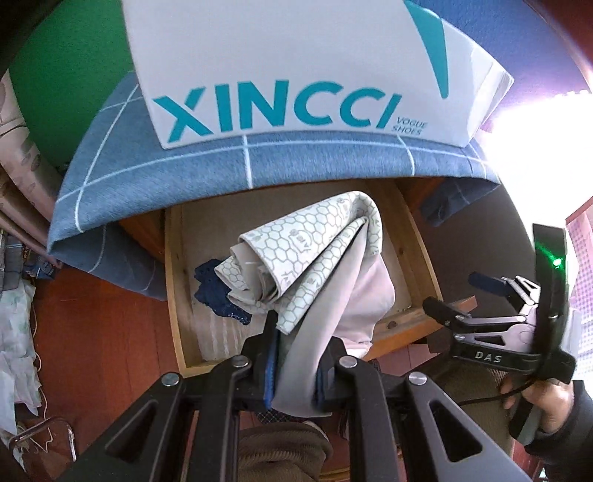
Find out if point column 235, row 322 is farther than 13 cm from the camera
yes
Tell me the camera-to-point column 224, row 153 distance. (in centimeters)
12.9
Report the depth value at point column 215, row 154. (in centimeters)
12.8
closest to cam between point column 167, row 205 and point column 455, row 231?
point column 167, row 205
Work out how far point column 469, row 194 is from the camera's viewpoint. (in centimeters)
24.8
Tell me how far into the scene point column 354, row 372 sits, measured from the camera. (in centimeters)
7.0
